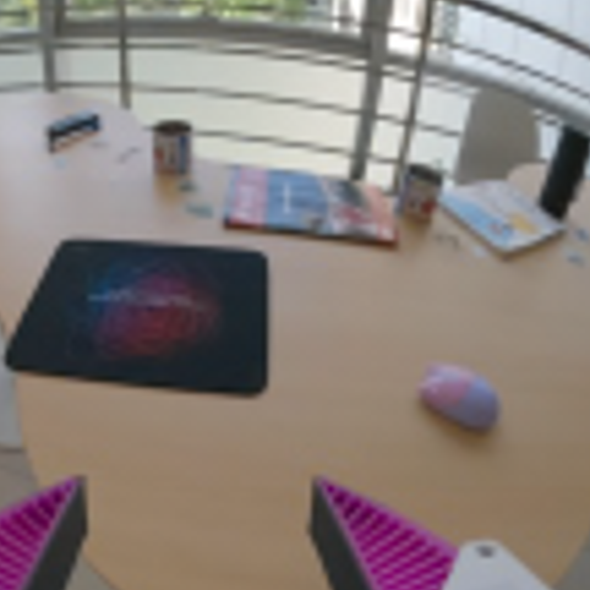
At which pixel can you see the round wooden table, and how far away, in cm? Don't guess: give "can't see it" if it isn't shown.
(243, 467), 43 centimeters
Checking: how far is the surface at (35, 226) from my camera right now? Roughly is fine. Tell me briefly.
It's 66 centimeters away.
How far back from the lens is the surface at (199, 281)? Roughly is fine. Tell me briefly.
I'd estimate 61 centimeters.
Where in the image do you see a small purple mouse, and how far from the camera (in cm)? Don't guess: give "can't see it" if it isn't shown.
(461, 396), 49 centimeters
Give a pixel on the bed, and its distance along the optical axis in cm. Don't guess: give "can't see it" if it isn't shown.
can't see it
